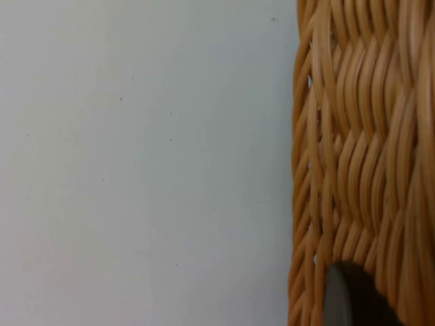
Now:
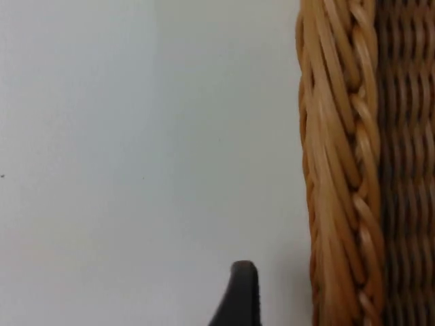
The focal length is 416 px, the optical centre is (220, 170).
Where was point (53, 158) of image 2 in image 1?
out of view
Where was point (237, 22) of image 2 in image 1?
out of view
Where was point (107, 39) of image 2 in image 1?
out of view
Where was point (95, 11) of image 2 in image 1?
out of view
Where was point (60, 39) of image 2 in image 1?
out of view
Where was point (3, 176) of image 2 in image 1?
out of view
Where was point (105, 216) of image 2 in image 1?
out of view
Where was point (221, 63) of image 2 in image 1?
out of view
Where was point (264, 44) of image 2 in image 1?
out of view
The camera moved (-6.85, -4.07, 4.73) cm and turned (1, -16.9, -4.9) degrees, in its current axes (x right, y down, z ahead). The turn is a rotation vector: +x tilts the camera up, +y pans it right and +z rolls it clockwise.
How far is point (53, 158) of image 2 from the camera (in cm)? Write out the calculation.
Same point in image 1: out of view, so can't triangulate
Depth: about 15.6 cm
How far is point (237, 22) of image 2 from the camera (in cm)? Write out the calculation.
Same point in image 1: out of view, so can't triangulate
Depth: about 17.0 cm
